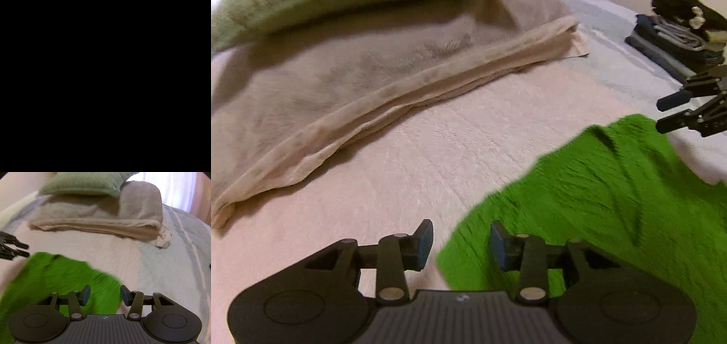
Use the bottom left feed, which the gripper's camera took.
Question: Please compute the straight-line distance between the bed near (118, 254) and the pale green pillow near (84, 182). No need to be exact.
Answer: around 28 centimeters

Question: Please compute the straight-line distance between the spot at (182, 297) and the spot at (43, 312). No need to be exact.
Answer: around 26 centimeters

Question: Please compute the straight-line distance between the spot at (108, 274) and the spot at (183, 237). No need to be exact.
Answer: around 35 centimeters

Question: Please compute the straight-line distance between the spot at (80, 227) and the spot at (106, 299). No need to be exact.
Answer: around 25 centimeters

